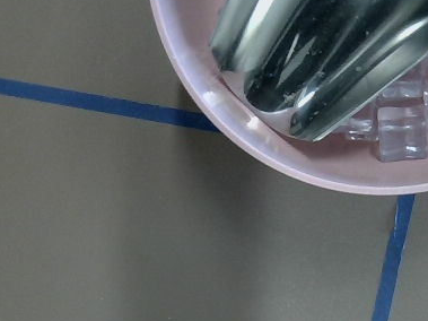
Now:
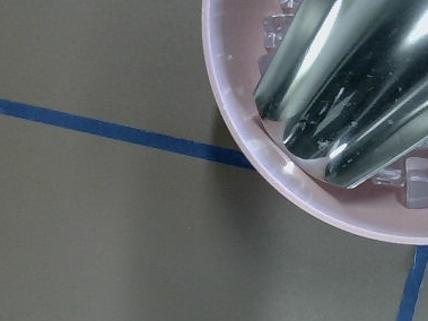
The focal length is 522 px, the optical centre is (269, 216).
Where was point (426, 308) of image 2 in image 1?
[410, 269]
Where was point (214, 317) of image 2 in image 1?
[190, 289]
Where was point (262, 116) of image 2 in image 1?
[221, 69]
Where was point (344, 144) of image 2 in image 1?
[310, 94]
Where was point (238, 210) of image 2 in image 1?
[210, 177]
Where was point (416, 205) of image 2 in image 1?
[390, 158]
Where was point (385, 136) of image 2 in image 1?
[352, 82]
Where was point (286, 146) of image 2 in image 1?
[248, 99]
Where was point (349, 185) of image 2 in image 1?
[316, 137]
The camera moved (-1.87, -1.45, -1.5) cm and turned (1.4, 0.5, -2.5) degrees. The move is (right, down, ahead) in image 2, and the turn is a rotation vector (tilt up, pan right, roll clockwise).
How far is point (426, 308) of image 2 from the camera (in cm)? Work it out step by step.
Match in image 1: (410, 269)
Lens distortion: small
Without the rotation = (410, 269) rotated by (-1.4, -0.5, 2.5) degrees = (403, 288)
Disparity in x = 403 - 426 = -23 px
Pixels from centre = 403 - 269 = 134 px
Depth = (focal length · move right - pixels from centre · move ahead) / disparity = (522 · (-1.87) - 134 · (-1.5)) / (-23) = (-976.14 - (-201)) / (-23) = -775.14 / (-23) = 33.7 cm
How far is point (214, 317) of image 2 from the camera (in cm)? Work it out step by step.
Match in image 1: (190, 289)
Lens distortion: small
Without the rotation = (190, 289) rotated by (-1.4, -0.5, 2.5) degrees = (182, 299)
Disparity in x = 182 - 214 = -32 px
Pixels from centre = 182 - 269 = -87 px
Depth = (focal length · move right - pixels from centre · move ahead) / disparity = (522 · (-1.87) - (-87) · (-1.5)) / (-32) = (-976.14 - 130.5) / (-32) = -1106.64 / (-32) = 34.6 cm
